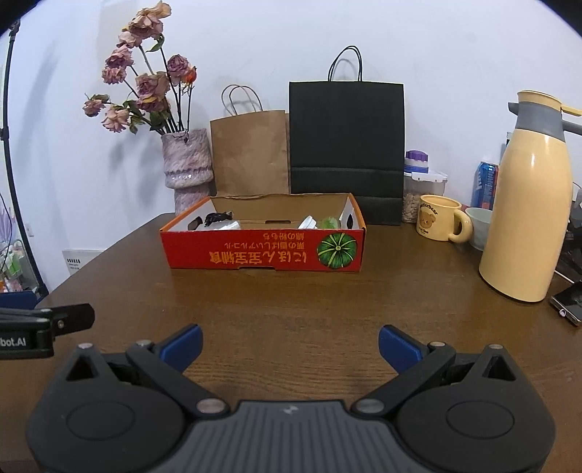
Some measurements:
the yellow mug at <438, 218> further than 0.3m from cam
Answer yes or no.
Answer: yes
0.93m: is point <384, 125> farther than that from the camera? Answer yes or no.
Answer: no
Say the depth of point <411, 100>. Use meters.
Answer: 0.547m
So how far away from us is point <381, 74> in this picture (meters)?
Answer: 0.529m
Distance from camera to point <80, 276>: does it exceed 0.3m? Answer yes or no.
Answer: yes
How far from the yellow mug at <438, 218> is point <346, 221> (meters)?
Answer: 0.193m
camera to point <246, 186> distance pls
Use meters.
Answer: 0.656m
